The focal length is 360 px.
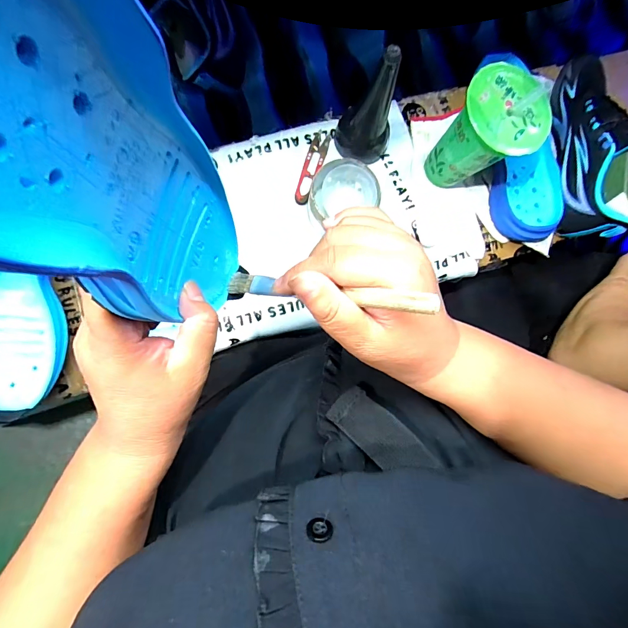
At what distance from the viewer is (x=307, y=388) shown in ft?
0.937

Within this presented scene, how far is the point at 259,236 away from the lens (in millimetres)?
463

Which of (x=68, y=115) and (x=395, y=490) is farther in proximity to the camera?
(x=395, y=490)

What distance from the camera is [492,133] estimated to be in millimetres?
363

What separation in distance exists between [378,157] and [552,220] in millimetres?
239

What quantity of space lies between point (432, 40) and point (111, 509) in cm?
74.5

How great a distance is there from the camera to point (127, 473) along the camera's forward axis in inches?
8.75

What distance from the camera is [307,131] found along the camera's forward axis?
479mm

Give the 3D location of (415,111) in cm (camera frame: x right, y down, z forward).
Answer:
(13.9, -27.8, 49.9)

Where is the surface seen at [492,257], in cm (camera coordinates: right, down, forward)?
(24.5, -7.7, 49.9)

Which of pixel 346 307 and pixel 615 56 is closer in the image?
pixel 346 307

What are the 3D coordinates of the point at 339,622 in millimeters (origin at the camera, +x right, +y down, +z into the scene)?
(10, 120, 142)

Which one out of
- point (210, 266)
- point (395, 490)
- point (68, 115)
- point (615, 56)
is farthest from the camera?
point (615, 56)

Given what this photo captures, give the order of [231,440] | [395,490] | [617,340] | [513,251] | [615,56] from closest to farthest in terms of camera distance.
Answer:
[395,490] → [231,440] → [617,340] → [513,251] → [615,56]

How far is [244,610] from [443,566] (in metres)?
0.085

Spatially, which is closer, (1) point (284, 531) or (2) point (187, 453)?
(1) point (284, 531)

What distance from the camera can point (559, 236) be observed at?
0.505 meters

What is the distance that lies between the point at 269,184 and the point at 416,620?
17.48 inches

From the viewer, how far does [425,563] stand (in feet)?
0.519

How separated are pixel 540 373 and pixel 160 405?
0.806 ft

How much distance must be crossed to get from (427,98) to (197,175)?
43.5 cm

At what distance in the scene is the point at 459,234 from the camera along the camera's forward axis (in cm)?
48.6

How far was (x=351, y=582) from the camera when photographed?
0.497 feet
